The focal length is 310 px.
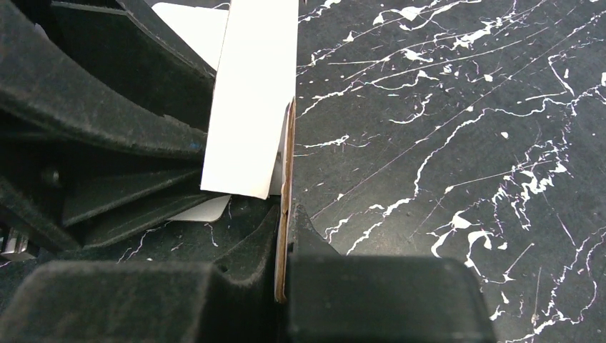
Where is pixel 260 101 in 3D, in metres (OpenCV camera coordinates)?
(-0.013, -0.022, 0.094)

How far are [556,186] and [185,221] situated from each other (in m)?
0.21

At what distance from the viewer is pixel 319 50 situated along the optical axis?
0.21 meters

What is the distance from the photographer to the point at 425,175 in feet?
0.58

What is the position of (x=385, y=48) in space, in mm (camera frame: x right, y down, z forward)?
(59, -91, 222)

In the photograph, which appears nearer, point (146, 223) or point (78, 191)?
point (78, 191)

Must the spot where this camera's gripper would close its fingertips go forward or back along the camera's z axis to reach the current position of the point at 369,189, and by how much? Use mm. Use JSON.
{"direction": "forward", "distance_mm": 20}

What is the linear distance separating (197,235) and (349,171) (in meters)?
0.09

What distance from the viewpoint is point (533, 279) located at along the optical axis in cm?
15.5

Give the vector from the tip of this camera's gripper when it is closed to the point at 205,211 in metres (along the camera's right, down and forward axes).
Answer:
(-0.041, 0.001, 0.006)

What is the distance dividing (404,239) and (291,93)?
10.2 cm

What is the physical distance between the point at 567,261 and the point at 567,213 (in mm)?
29

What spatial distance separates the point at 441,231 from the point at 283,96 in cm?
11.7

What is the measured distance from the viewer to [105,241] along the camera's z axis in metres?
0.12

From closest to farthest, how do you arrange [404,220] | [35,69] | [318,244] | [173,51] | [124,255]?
[35,69] → [318,244] → [173,51] → [124,255] → [404,220]

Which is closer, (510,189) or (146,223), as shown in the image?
(146,223)

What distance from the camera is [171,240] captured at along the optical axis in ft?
0.48

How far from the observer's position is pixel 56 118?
6.3 centimetres

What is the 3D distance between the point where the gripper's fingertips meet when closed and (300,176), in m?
0.03

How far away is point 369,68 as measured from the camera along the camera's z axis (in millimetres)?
212

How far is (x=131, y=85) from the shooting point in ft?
0.40

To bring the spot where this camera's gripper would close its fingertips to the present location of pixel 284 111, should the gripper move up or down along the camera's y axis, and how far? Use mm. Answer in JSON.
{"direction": "up", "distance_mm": 37}

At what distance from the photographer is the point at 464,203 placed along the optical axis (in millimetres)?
171

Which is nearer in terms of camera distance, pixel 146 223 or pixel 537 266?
pixel 146 223

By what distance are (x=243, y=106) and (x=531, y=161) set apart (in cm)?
18.4

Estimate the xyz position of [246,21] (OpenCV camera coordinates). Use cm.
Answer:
(-1.8, -4.8, 9.7)

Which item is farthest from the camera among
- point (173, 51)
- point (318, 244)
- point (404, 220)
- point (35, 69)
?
point (404, 220)
